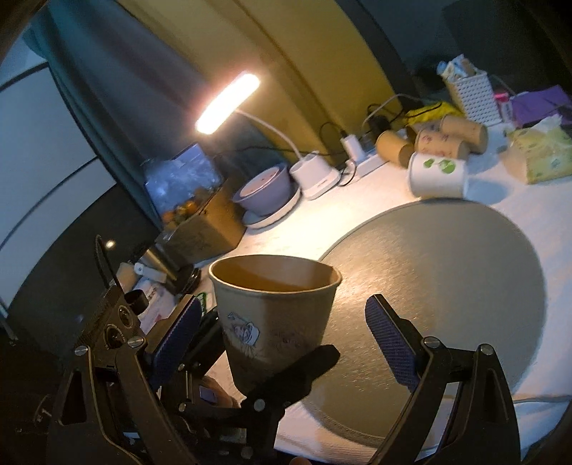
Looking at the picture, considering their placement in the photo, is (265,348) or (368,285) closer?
(265,348)

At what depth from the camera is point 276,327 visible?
0.094 meters

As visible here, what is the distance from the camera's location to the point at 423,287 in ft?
0.646

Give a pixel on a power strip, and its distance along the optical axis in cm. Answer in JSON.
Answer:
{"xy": [361, 161], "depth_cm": 46.1}

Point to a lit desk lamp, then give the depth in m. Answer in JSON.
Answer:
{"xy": [229, 104], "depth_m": 0.361}

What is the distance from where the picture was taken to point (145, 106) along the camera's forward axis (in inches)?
20.61

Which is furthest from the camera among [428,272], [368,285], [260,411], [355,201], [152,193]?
[152,193]

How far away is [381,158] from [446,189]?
236 millimetres

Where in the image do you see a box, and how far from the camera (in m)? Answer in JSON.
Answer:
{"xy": [200, 222], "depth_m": 0.520}

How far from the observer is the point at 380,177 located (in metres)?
0.420

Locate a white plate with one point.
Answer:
(260,181)

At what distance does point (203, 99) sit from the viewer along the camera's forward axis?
0.479 meters

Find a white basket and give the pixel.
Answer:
(472, 93)

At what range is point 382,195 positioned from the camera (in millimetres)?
373

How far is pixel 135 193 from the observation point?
1.992ft

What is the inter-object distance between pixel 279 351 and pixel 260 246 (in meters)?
0.405

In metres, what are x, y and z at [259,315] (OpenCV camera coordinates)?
(-0.011, 0.036, 0.094)

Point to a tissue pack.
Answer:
(540, 154)

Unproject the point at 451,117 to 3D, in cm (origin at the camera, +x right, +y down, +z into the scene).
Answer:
(31.1, -21.7, 27.5)

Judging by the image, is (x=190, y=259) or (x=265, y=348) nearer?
(x=265, y=348)

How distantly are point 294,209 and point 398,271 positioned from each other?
13.85 inches

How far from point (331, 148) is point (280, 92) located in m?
0.194

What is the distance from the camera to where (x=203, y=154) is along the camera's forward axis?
2.047 feet
